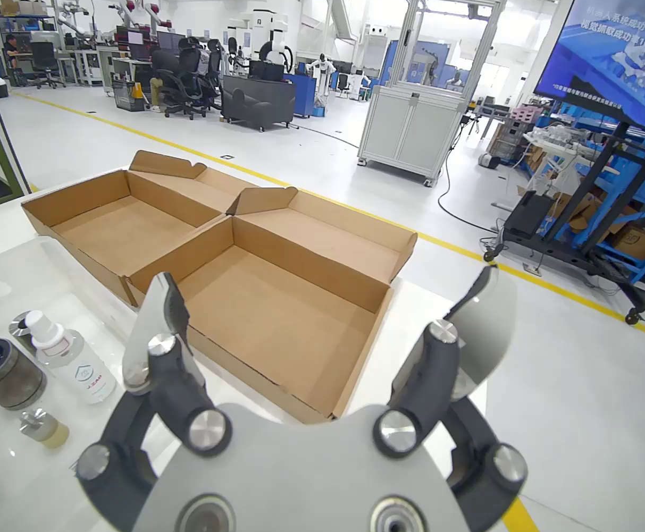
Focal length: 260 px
### depth from camera for the spot at pixel <571, 275>
Answer in m. Reply in plain English.
Seen from the camera, the spot at pixel <571, 275> lies at a depth of 1.87 m.

### What distance separates the spot at pixel <249, 89> from the camera (m)? Reply in plain English.
The camera is separated from the spot at pixel <249, 89> by 3.26 m.

### Has the spot at pixel <510, 260> got more than 0.8 m of space between it and the camera? Return a boolean.
true

### What depth would a depth sensor at the camera report for the spot at pixel <357, 196> (m)? Reply in plain English.
The spot at pixel <357, 196> lies at roughly 2.28 m from the camera.

